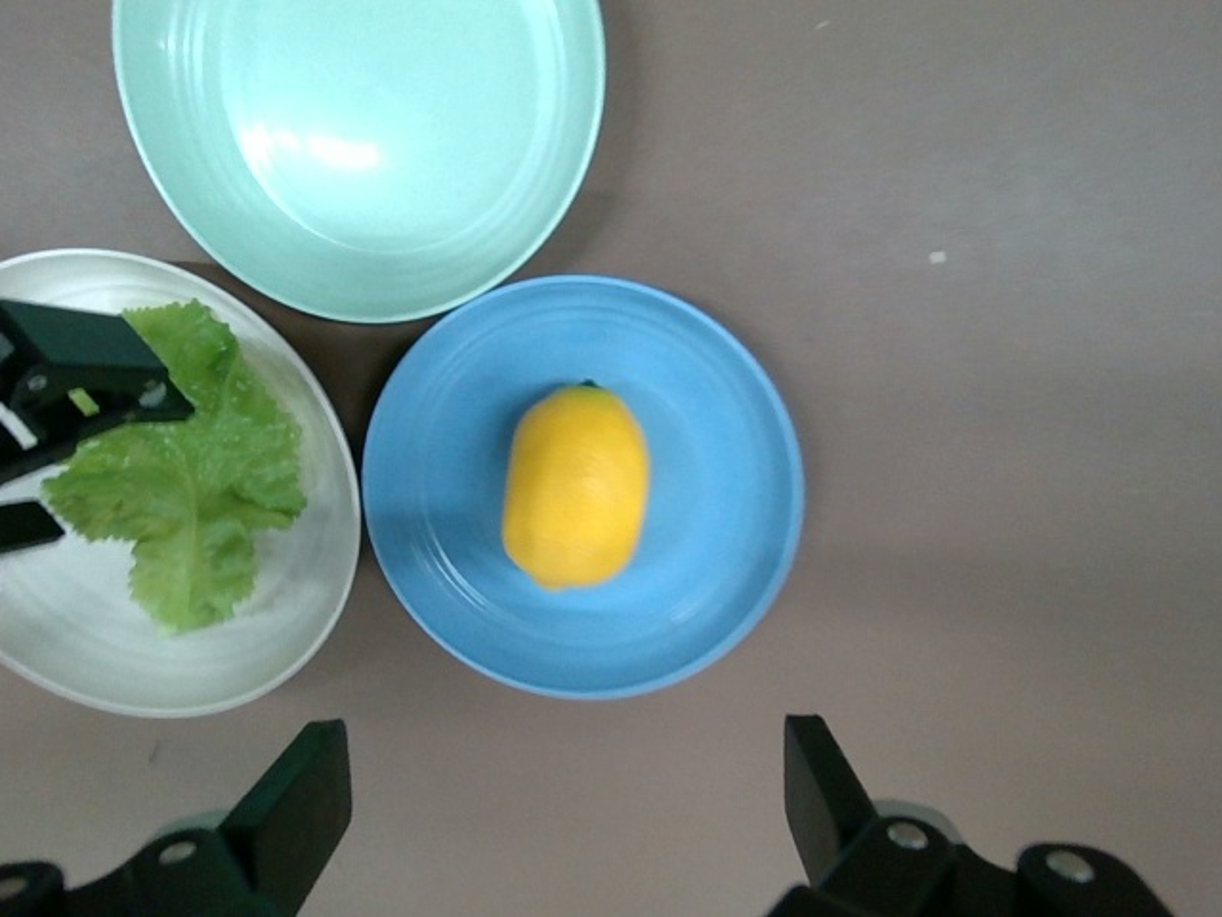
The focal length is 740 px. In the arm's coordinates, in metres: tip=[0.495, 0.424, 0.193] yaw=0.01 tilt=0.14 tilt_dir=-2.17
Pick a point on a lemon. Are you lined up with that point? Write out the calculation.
Lemon: at (573, 484)
Spot straight below the gripper: (612, 533)
Error right in the picture ≈ -0.015 m
Error up in the picture ≈ 0.020 m
Picture right, in the arm's axes = (cos(yaw), sin(yaw)) = (cos(0.01), sin(0.01)) = (1.000, 0.010)
Picture up, in the arm's axes = (-sin(yaw), cos(yaw)) = (-0.010, 1.000)
Move = error right × picture right + error up × picture up = -0.015 × (1.000, 0.010) + 0.020 × (-0.010, 1.000) = (-0.015, 0.020) m
Target = tip + move = (0.495, 0.424) + (-0.015, 0.020) = (0.480, 0.444) m
Length of the move = √((-0.015)² + 0.020²) = 0.025 m
Lined up (within 0.02 m)? 0.025 ≥ 0.02, so no
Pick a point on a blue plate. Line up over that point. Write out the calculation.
Blue plate: at (734, 480)
Spot straight below the gripper: (612, 533)
Error right in the picture ≈ 0.052 m
Error up in the picture ≈ 0.008 m
Picture right, in the arm's axes = (cos(yaw), sin(yaw)) = (cos(0.01), sin(0.01)) = (1.000, 0.010)
Picture up, in the arm's axes = (-sin(yaw), cos(yaw)) = (-0.010, 1.000)
Move = error right × picture right + error up × picture up = 0.052 × (1.000, 0.010) + 0.008 × (-0.010, 1.000) = (0.052, 0.009) m
Target = tip + move = (0.495, 0.424) + (0.052, 0.009) = (0.547, 0.433) m
Length of the move = √(0.052² + 0.009²) = 0.053 m
Lined up before moving (within 0.02 m)? 0.053 ≥ 0.02, so no
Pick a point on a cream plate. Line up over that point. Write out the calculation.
Cream plate: at (115, 660)
Spot straight below the gripper: (612, 533)
Error right in the picture ≈ -0.253 m
Error up in the picture ≈ -0.083 m
Picture right, in the arm's axes = (cos(yaw), sin(yaw)) = (cos(0.01), sin(0.01)) = (1.000, 0.010)
Picture up, in the arm's axes = (-sin(yaw), cos(yaw)) = (-0.010, 1.000)
Move = error right × picture right + error up × picture up = -0.253 × (1.000, 0.010) + (-0.083) × (-0.010, 1.000) = (-0.252, -0.086) m
Target = tip + move = (0.495, 0.424) + (-0.252, -0.086) = (0.243, 0.338) m
Length of the move = √((-0.252)² + (-0.086)²) = 0.266 m
Lined up before moving (within 0.02 m)? 0.266 ≥ 0.02, so no
